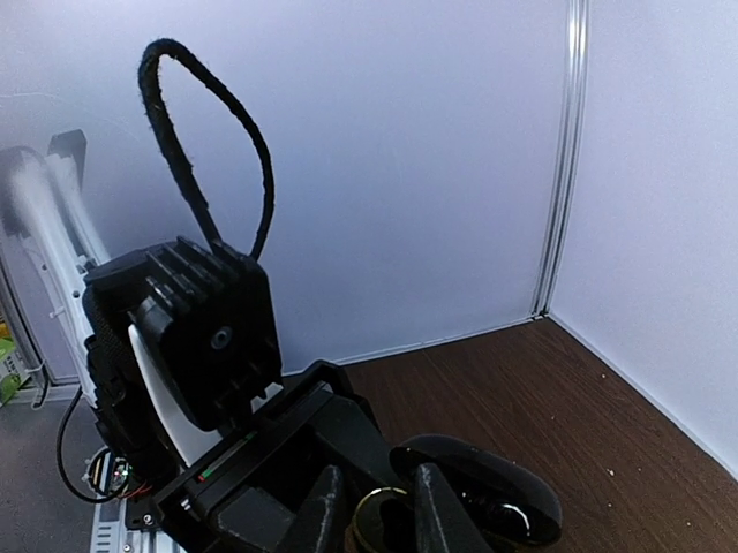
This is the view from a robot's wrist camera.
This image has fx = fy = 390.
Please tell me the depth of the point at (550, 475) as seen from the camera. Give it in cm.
That's 42.6 centimetres.
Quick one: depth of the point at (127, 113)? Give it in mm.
That's 423 millimetres.
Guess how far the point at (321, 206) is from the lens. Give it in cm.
Roughly 57.9 centimetres.
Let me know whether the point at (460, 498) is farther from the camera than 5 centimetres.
yes
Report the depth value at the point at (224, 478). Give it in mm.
About 116 millimetres.
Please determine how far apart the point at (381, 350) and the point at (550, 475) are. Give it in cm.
~39.2 centimetres
